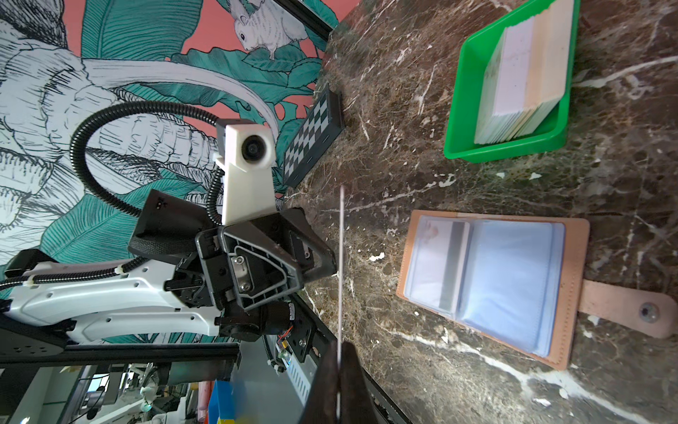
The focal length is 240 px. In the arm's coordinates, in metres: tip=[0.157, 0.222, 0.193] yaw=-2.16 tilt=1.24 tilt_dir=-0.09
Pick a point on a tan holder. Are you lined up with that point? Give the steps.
Tan holder: at (606, 304)
Going straight down, the gripper lands at: (521, 357)
Error right in the image ≈ 0.061 m
Error up in the image ≈ 0.029 m
Image right, in the arm's axes = (cos(yaw), sin(yaw)) = (cos(-2.16), sin(-2.16)) = (-0.556, -0.831)
Image up, in the arm's axes = (-sin(yaw), cos(yaw)) = (0.831, -0.556)
Move = error right × image right + error up × image up = 0.061 × (-0.556, -0.831) + 0.029 × (0.831, -0.556) = (-0.010, -0.067) m
New position = tip + move = (0.157, 0.222) + (-0.010, -0.067) = (0.147, 0.155) m
Length of the move = √((-0.010)² + (-0.067)²) = 0.068 m
Lined up (within 0.02 m)? 0.068 ≥ 0.02, so no
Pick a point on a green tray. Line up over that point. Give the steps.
Green tray: at (547, 139)
Going straight down, the gripper lands at: (521, 357)
Error right in the image ≈ 0.078 m
Error up in the image ≈ 0.134 m
Image right, in the arm's axes = (cos(yaw), sin(yaw)) = (cos(-2.16), sin(-2.16)) = (-0.556, -0.831)
Image up, in the arm's axes = (-sin(yaw), cos(yaw)) = (0.831, -0.556)
Move = error right × image right + error up × image up = 0.078 × (-0.556, -0.831) + 0.134 × (0.831, -0.556) = (0.068, -0.139) m
New position = tip + move = (0.157, 0.222) + (0.068, -0.139) = (0.225, 0.083) m
Length of the move = √(0.068² + (-0.139)²) = 0.155 m
Lined up already (within 0.02 m)? 0.155 ≥ 0.02, so no
